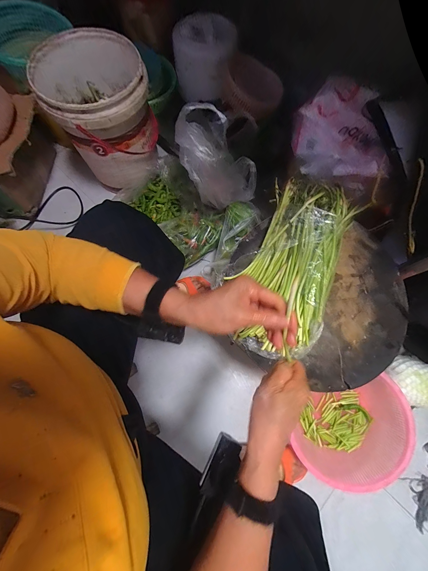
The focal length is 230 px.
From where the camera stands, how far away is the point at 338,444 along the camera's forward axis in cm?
70.5

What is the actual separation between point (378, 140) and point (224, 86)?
0.655 m

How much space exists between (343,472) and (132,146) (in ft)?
3.849

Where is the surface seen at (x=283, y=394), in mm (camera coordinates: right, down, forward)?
(88, 138, 285)

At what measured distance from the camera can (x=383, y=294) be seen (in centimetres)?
52.7

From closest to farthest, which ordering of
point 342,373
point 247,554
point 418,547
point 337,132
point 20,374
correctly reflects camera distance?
point 20,374, point 247,554, point 342,373, point 337,132, point 418,547

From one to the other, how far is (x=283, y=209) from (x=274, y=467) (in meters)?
0.486

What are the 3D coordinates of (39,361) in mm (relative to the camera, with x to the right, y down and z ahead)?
(-158, 69, 205)

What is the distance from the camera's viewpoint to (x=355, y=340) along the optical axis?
49.8 centimetres

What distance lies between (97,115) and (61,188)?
442 mm

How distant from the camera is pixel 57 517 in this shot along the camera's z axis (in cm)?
16.7

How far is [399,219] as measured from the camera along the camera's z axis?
59.7 centimetres

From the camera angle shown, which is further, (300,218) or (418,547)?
(418,547)

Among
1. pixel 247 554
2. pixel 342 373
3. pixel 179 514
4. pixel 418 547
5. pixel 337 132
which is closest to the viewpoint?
pixel 247 554

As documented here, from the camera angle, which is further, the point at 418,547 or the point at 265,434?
the point at 418,547

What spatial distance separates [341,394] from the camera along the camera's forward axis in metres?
0.742

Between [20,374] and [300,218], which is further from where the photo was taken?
[300,218]

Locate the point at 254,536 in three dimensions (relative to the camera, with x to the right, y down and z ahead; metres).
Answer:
(0.043, 0.264, 0.238)

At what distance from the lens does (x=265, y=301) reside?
11.10 inches

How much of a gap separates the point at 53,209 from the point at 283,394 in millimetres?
1045

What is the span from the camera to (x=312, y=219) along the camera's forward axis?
510 mm

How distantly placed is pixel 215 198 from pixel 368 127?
41.6 centimetres

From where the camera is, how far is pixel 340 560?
2.128 feet
